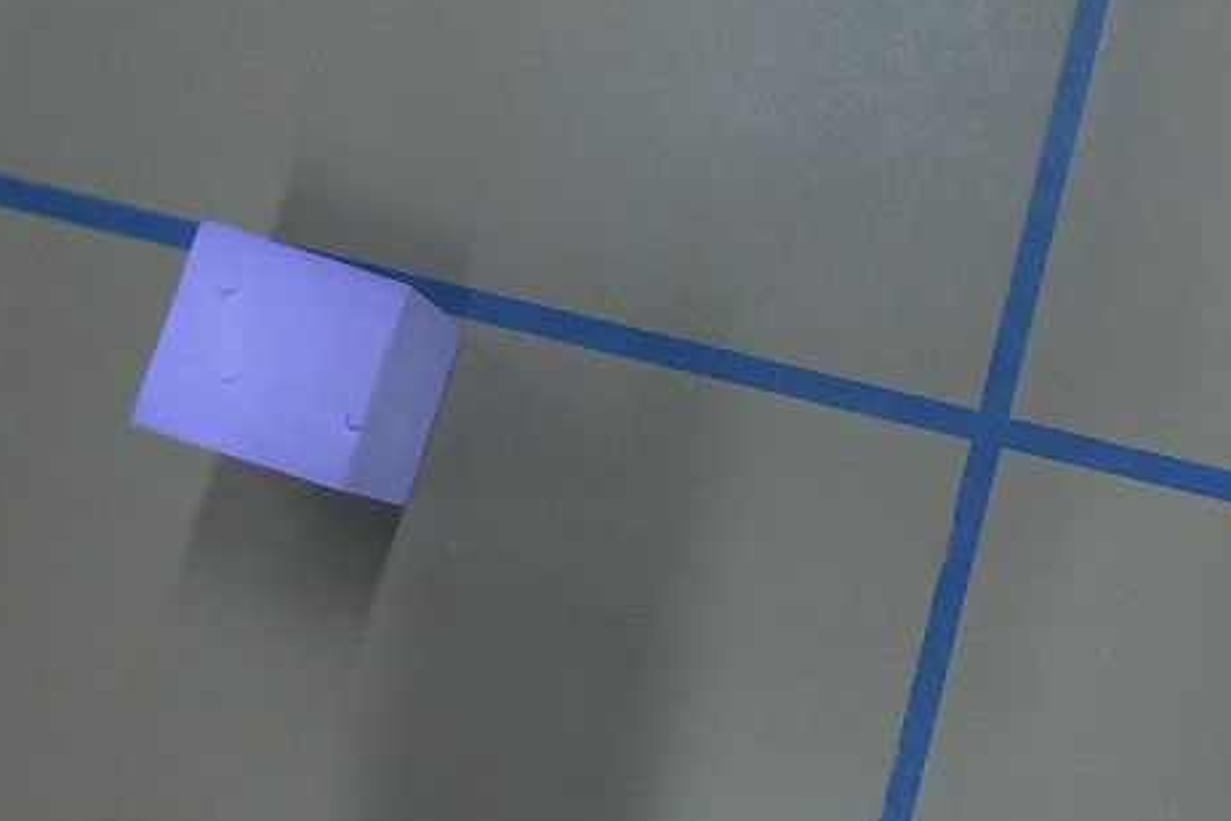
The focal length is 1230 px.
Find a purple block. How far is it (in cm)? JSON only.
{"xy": [302, 366], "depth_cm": 33.8}
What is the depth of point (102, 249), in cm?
39.7
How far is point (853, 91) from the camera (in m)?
0.407
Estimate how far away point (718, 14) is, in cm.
40.7
